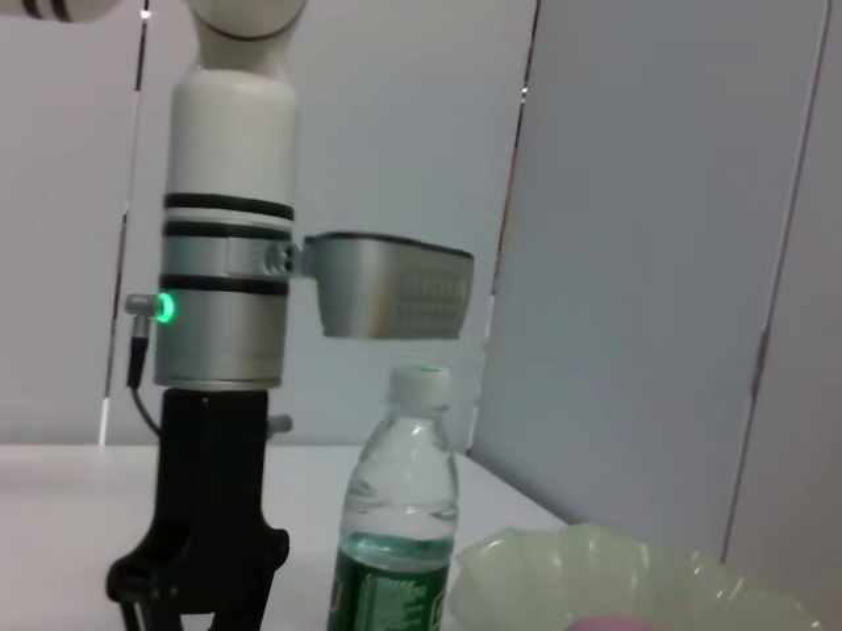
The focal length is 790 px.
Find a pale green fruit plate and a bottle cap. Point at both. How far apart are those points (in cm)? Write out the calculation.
Pale green fruit plate: at (524, 579), depth ≈ 51.9 cm
Bottle cap: at (416, 384), depth ≈ 39.6 cm
Gap across the image ≈ 15.2 cm
Depth gap = 51.9 − 39.6 = 12.3 cm
Distance = √(gap across the image² + depth gap²) = √(15.2² + 12.3²) = 19.6 cm
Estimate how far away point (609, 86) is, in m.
0.759
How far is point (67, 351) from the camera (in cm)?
76.7
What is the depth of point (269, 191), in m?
0.349
